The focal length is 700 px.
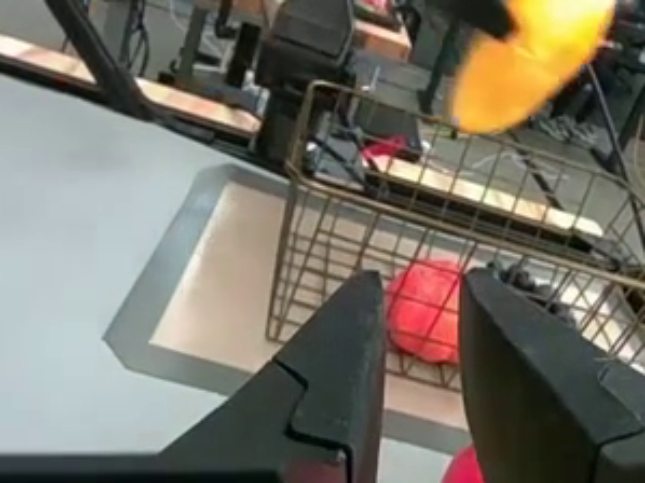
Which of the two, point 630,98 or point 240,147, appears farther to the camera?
point 630,98

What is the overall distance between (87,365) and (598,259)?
0.51 metres

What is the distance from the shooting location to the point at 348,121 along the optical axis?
0.65 metres

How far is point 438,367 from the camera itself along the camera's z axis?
0.47m

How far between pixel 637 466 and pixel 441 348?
40.5cm

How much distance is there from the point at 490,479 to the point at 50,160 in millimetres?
538

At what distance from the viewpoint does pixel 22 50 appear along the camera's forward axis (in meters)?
0.73

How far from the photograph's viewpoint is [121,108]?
2.120 feet

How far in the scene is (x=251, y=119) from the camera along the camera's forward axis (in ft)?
2.42

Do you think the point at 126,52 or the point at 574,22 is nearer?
the point at 574,22

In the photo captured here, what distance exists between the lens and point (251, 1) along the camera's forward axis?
151.3cm

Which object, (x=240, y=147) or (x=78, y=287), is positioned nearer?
(x=78, y=287)

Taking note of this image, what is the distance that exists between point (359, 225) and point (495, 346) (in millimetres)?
548

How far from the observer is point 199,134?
672 millimetres

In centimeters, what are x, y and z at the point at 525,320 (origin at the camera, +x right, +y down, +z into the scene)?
(2.5, 1.0, 8.5)

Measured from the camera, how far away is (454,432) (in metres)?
0.42

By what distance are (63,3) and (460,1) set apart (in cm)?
39.2

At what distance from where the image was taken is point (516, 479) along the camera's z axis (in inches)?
3.14

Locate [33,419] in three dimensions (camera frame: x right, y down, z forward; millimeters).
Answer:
(-134, 82, 343)

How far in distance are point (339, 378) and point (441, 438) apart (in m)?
0.36

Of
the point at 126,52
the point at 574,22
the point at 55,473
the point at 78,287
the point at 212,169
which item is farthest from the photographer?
the point at 126,52

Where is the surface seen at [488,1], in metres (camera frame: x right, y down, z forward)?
(0.088, -0.127, 0.356)

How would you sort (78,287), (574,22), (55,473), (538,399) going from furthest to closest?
(78,287) > (574,22) > (538,399) > (55,473)
